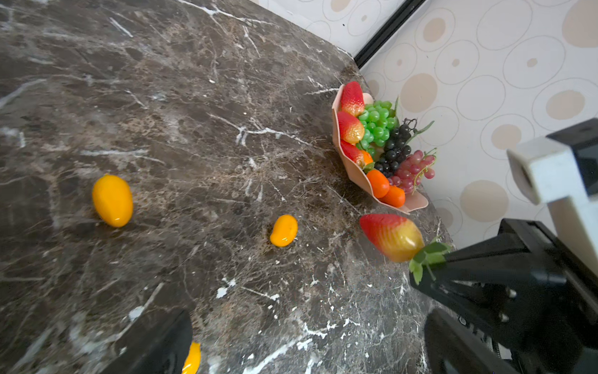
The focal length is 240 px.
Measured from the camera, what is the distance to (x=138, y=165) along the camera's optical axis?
22.6 centimetres

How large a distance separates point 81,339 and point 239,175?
0.180m

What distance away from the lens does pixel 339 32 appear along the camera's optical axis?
687 millimetres

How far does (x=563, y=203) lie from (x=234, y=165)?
28.4 centimetres

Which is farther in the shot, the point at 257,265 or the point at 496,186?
the point at 496,186

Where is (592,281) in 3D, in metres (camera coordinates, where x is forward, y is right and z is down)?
(0.138, 0.178, 0.053)

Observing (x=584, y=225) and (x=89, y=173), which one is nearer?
(x=584, y=225)

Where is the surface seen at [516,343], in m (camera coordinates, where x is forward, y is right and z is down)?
(0.164, 0.154, 0.103)

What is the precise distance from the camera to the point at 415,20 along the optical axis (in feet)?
2.265

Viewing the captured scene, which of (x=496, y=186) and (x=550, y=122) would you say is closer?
(x=550, y=122)

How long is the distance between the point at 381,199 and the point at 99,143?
35.7 centimetres

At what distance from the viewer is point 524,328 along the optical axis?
159 mm

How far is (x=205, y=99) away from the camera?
31.1 centimetres

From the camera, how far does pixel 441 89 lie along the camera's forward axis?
0.661 metres

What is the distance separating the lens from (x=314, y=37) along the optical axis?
0.637 m

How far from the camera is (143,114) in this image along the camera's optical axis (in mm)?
251

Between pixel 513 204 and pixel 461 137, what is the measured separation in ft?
0.654
